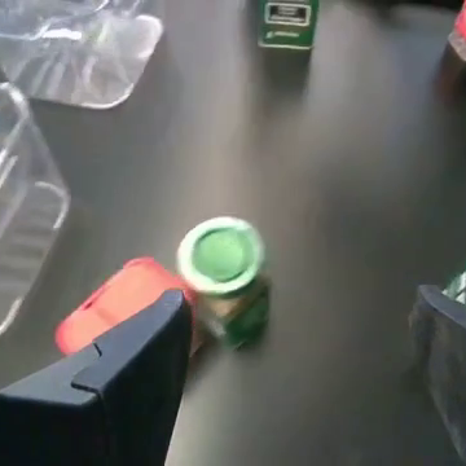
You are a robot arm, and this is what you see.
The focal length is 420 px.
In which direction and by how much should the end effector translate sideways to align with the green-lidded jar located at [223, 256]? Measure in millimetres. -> 30 millimetres to the left or so.
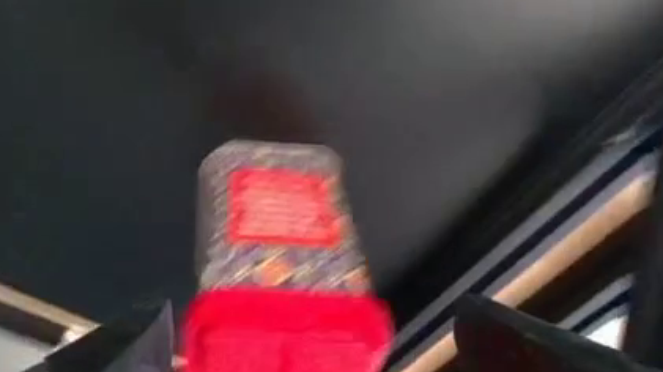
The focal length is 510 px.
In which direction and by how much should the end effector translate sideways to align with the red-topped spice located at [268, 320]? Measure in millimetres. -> 11 millimetres to the left or so.
